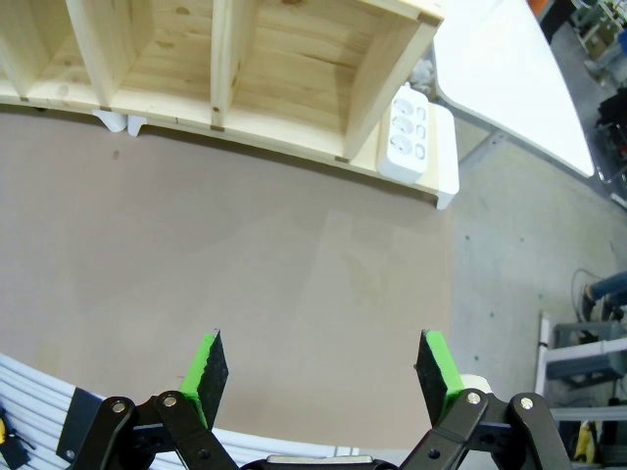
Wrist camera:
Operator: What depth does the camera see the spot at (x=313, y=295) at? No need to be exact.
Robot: 20 in
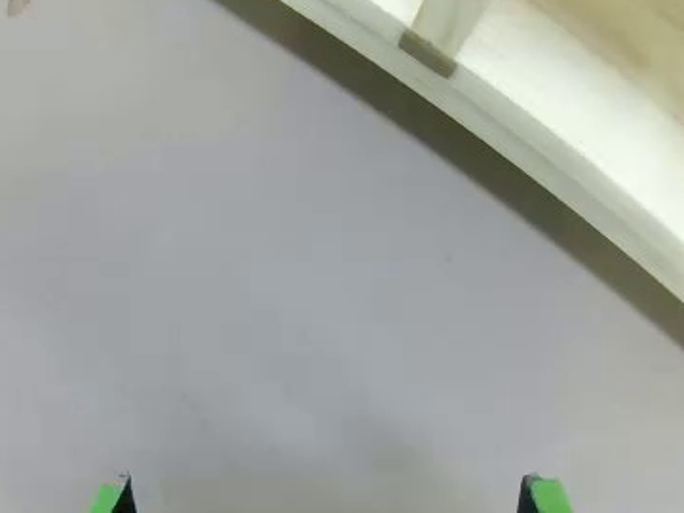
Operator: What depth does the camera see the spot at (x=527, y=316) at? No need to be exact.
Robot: 11 in
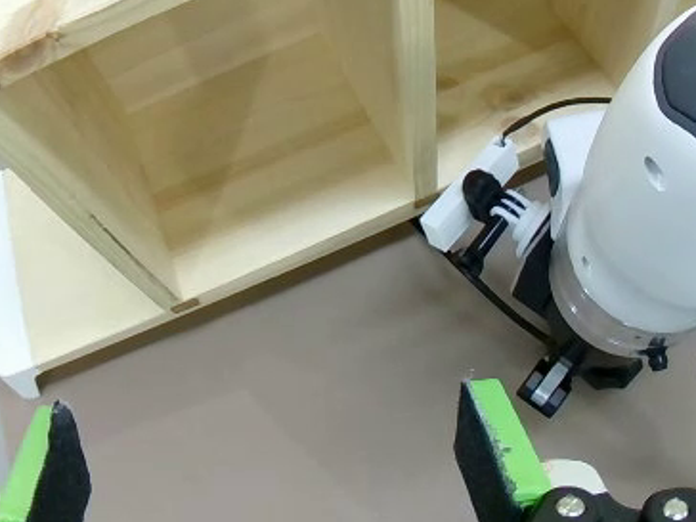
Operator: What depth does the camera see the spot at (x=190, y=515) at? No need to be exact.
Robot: 20 in
